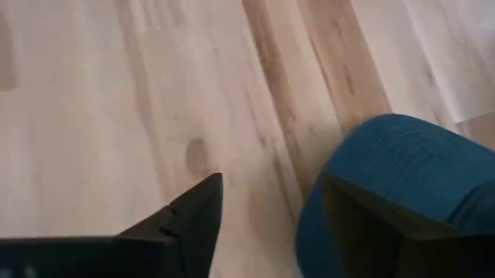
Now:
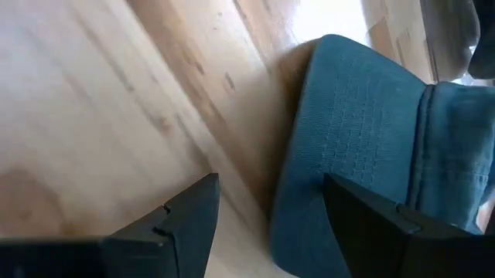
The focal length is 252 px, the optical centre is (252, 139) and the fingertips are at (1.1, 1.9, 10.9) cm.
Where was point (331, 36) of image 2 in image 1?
[395, 115]
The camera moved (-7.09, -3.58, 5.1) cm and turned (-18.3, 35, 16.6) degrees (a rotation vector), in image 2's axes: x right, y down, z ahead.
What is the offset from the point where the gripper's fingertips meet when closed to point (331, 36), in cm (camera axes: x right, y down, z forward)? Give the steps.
Same point in image 1: (395, 115)
Lens distortion: small
With the camera's turn undone = (395, 115) rotated by (18.3, -35, -16.6) degrees = (210, 18)
Disparity in x = 210 - 331 = -121 px
Pixels from centre = 210 - 252 = -42 px
Depth = (focal length * move right - pixels from centre * move ahead) / disparity = (252 * (-7.09) - (-42) * 5.1) / (-121) = (-1786.68 - (-214.2)) / (-121) = -1572.48 / (-121) = 13.0 cm
Right of the camera = (x - centre x) * depth / focal length = (331 - 252) * 13.0 / 252 = 4.1 cm
Down from the camera = (y - centre y) * depth / focal length = (36 - 139) * 13.0 / 252 = -5.3 cm
From the fingertips = (right, down, depth) - fingertips = (4.1, -5.3, 13.0) - (1.1, 1.9, 10.9) = (3.0, -7.2, 2.1) cm
Between the fingers? no
